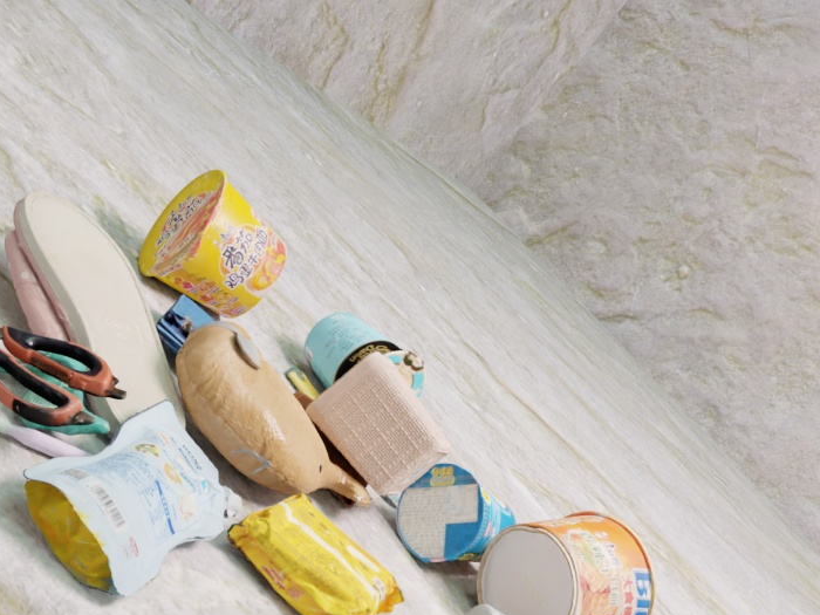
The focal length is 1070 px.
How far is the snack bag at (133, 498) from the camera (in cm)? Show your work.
Edges: (53, 553), (202, 450)
Physical size across the line of sight ≈ 12.9 cm
Apparent size = √((202 - 53)² + (553 - 450)²) = 181 px
Distance = focal length × physical size / apparent size = 1070 × 12.9 / 181 = 76.3 cm
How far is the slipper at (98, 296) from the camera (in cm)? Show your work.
Edges: (39, 193), (140, 412)
Physical size across the line of sight ≈ 20.4 cm
Apparent size = √((140 - 39)² + (412 - 193)²) = 241 px
Distance = focal length × physical size / apparent size = 1070 × 20.4 / 241 = 90.6 cm
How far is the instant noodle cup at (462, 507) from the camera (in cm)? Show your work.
Edges: (406, 488), (480, 559)
Physical size across the line of sight ≈ 10.4 cm
Apparent size = √((480 - 406)² + (559 - 488)²) = 103 px
Distance = focal length × physical size / apparent size = 1070 × 10.4 / 103 = 108.0 cm
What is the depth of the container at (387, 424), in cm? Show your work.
Edges: (342, 376), (424, 473)
Physical size across the line of sight ≈ 12.2 cm
Apparent size = √((424 - 342)² + (473 - 376)²) = 127 px
Distance = focal length × physical size / apparent size = 1070 × 12.2 / 127 = 102.8 cm
